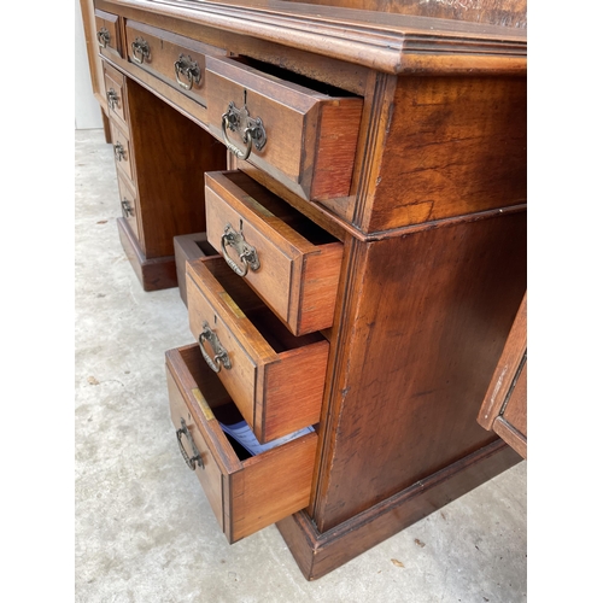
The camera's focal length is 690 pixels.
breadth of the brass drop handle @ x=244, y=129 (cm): 8
